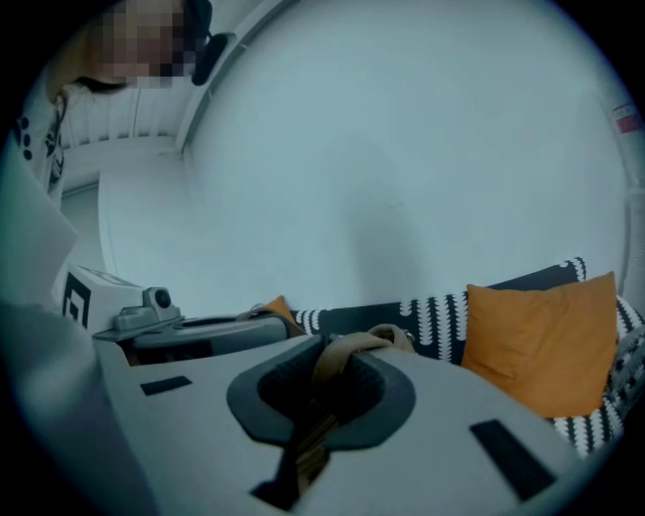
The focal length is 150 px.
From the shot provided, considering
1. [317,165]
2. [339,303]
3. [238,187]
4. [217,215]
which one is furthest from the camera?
[217,215]

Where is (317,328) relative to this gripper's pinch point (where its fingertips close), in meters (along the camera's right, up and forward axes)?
(-0.029, -0.324, 0.702)

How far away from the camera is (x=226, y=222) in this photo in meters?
1.11

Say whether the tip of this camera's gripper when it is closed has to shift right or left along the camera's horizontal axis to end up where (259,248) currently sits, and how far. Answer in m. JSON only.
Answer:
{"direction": "left", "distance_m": 0.417}

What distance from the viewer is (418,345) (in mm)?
503

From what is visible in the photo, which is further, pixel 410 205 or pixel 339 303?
pixel 339 303

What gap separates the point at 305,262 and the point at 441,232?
617 millimetres

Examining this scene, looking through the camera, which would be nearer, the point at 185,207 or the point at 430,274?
the point at 430,274

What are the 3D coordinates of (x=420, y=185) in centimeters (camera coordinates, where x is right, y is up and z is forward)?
(32.7, 25.3, 44.0)

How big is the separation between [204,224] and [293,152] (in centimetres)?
138.2

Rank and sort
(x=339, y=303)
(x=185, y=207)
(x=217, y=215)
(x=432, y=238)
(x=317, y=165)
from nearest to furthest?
(x=432, y=238), (x=317, y=165), (x=339, y=303), (x=217, y=215), (x=185, y=207)

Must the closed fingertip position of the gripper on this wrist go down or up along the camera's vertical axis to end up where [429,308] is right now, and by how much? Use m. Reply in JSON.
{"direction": "down", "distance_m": 0.128}

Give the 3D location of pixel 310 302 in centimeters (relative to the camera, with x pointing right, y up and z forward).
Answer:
(-7.7, -24.3, 84.9)

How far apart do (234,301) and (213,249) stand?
58.0cm

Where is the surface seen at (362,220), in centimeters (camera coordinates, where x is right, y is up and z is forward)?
(14.9, 15.8, 58.4)

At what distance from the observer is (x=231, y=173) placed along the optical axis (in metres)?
0.94

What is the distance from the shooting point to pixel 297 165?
655mm

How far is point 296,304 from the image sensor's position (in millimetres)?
912

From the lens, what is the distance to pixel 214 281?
1452 millimetres

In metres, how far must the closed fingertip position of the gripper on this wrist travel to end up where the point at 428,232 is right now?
0.54

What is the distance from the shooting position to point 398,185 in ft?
1.57

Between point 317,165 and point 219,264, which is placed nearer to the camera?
point 317,165

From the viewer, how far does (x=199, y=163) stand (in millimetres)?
1211

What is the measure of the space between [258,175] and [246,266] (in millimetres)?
649

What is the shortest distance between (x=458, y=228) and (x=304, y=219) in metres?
0.63

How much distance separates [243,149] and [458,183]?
116.9 centimetres

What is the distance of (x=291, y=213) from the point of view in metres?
0.75
